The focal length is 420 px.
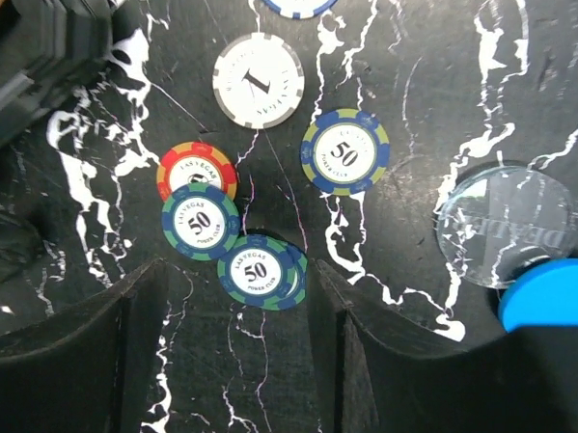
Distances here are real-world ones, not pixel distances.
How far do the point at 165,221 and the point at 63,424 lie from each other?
14.7cm

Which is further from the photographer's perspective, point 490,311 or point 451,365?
point 490,311

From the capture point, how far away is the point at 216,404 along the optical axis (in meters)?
0.254

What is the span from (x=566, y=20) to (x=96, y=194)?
0.223 m

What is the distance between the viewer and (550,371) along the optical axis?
34mm

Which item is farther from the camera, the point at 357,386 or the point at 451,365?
the point at 357,386

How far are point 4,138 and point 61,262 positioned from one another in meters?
0.078

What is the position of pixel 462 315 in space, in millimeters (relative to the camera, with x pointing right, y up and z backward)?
(88, -51, -221)

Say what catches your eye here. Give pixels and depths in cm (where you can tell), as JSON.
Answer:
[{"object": "blue disc", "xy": [558, 293], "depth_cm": 19.9}, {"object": "clear disc", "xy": [507, 226]}]

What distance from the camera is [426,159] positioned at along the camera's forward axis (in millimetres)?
195

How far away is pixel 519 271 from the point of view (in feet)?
0.669

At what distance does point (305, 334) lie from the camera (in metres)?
0.232

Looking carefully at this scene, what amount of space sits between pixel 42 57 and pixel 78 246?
11.5cm

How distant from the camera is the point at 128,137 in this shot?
19.9cm

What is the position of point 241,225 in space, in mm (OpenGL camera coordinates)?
(-24, -4, -212)

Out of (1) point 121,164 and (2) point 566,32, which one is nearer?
(2) point 566,32

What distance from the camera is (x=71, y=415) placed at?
68 mm

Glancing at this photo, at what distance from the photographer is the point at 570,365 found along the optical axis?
0.112ft
